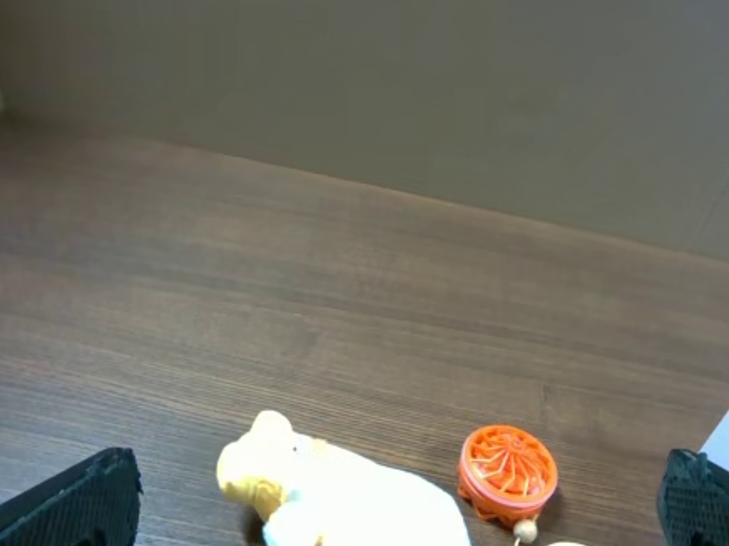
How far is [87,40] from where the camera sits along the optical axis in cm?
61.6

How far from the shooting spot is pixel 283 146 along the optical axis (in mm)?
632

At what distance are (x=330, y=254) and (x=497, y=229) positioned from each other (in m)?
0.20

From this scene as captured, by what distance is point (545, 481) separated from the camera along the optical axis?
275 millimetres

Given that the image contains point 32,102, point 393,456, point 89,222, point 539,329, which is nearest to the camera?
point 393,456

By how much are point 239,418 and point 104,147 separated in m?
0.43

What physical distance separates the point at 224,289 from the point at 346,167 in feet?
0.85

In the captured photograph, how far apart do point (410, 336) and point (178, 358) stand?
0.16m

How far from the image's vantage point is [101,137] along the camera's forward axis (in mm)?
643

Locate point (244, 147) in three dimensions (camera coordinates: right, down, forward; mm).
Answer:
(-137, -145, 642)

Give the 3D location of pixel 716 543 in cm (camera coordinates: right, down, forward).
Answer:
(5.2, 4.0, 7.5)

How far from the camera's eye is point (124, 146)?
0.64 meters

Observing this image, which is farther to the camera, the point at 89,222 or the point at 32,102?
the point at 32,102

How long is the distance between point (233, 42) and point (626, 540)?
566 millimetres

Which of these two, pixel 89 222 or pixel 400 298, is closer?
pixel 400 298

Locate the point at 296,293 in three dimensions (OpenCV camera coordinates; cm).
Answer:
(-5.2, 1.6, 43.3)

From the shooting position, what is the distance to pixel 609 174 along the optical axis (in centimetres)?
56.9

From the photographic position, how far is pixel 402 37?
54.4 centimetres

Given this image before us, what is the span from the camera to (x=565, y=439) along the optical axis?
1.093 feet

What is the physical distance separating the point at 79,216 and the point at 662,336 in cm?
51.7

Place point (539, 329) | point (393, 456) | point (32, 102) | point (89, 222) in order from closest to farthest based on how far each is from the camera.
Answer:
point (393, 456), point (539, 329), point (89, 222), point (32, 102)

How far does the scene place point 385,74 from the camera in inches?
22.27

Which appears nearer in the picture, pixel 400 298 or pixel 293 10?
pixel 400 298
